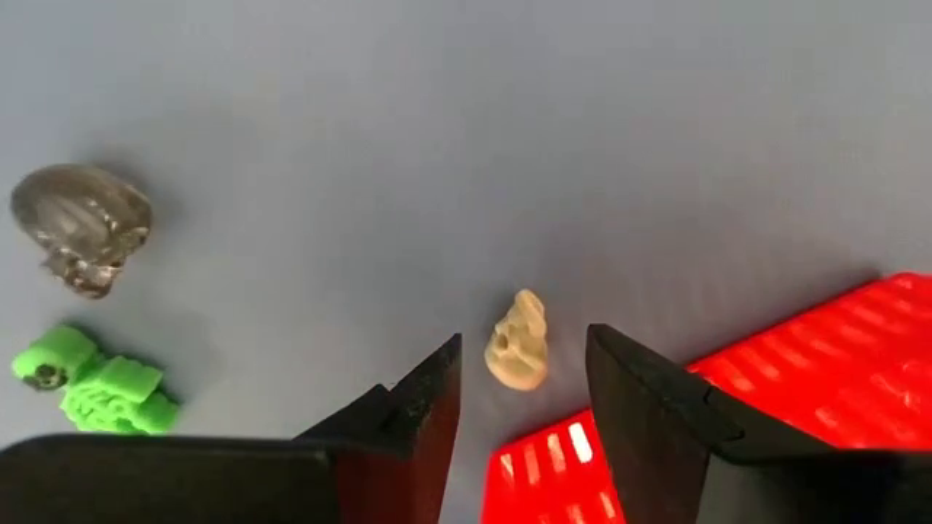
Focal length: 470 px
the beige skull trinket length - 22 mm.
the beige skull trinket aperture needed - 14 mm.
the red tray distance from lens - 106 mm.
